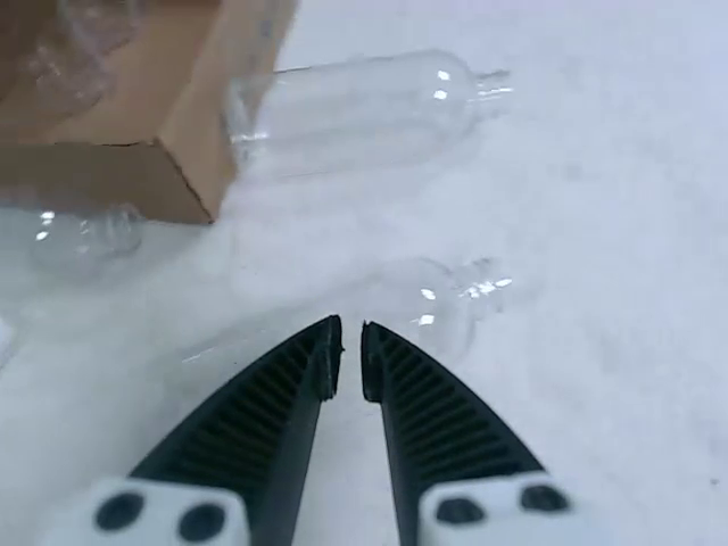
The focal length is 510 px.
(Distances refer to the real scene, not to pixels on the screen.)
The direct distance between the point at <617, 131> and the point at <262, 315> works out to 181 millimetres.
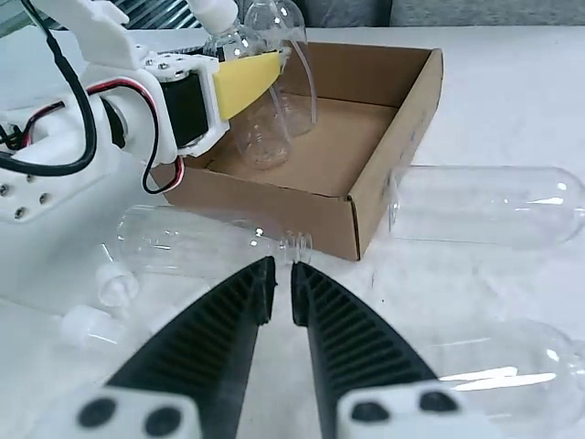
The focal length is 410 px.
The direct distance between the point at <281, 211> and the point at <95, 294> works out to 126 millimetres.
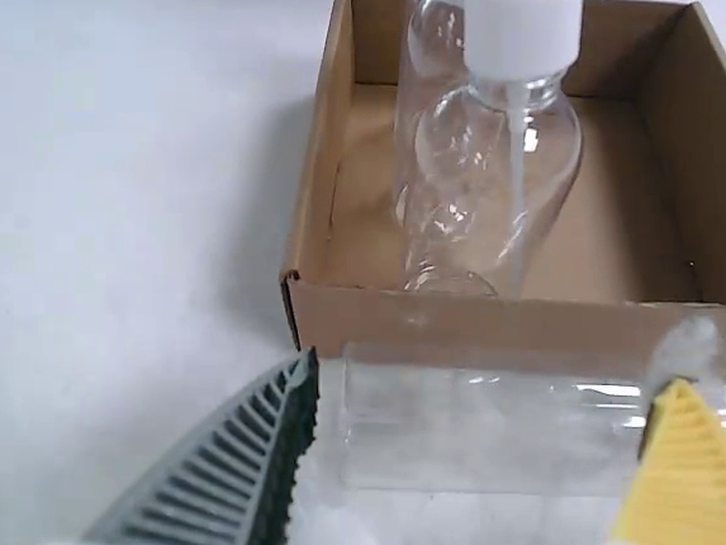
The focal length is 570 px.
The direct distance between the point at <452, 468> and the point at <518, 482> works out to 21 millimetres.
